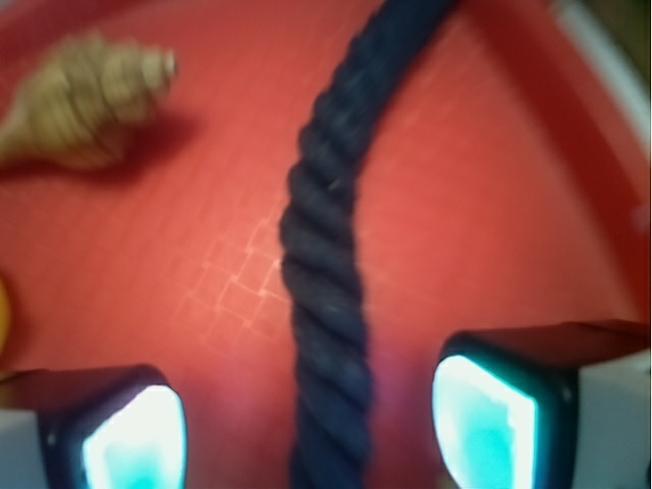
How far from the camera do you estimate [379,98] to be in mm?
90

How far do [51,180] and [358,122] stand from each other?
87 millimetres

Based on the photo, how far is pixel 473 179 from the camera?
0.087 m

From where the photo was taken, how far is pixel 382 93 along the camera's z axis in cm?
9.0

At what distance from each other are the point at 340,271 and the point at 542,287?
0.052m

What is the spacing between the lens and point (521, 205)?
0.086 m

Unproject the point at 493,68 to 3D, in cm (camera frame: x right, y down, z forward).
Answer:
(5.4, -5.3, 9.4)

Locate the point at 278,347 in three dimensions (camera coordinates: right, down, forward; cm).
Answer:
(-0.7, 2.3, 8.0)

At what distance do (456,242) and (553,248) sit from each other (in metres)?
0.026

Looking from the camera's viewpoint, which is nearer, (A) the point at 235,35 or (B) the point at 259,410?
(B) the point at 259,410

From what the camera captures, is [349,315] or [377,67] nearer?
[349,315]

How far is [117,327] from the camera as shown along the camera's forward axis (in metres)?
0.081

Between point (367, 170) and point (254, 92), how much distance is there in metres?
0.040

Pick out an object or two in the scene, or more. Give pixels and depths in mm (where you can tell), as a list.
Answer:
- seashell [87, 102]: 72 mm
- rope [328, 295]

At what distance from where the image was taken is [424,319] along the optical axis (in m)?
0.080

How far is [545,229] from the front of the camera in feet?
0.276

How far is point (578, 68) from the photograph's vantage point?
0.080 metres
